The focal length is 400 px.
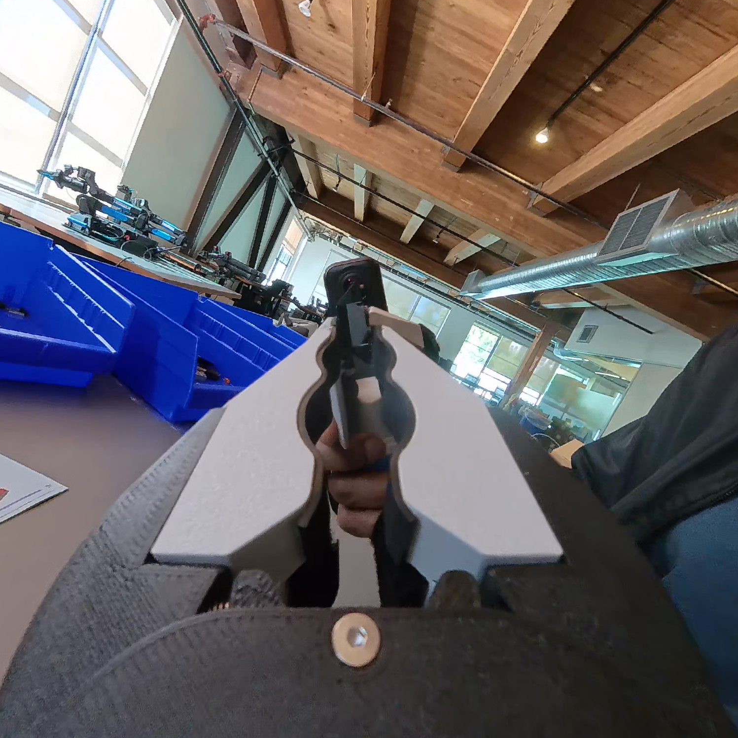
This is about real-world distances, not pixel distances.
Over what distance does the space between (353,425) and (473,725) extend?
0.582ft

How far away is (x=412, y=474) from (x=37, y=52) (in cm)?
414.9

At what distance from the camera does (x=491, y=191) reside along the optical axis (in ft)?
16.00

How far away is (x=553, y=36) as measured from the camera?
2.96m

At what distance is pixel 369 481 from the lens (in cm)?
22.8

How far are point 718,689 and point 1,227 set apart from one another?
793mm

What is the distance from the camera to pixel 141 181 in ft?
13.73

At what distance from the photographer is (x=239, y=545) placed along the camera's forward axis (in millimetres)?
64

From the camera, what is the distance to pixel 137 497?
72 millimetres

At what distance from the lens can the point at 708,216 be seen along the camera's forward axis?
2.67m

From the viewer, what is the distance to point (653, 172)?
3700 millimetres

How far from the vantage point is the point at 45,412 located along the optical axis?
0.34 meters

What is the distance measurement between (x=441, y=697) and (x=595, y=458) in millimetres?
392

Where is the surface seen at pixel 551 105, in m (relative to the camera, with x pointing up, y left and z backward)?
(2.311, -1.591, -3.586)

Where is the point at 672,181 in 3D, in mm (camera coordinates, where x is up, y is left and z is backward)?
(1674, -2705, -3693)

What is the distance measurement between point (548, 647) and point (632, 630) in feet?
0.05

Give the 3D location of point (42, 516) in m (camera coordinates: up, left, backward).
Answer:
(-0.091, 0.202, -0.236)

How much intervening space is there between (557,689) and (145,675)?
0.159 ft
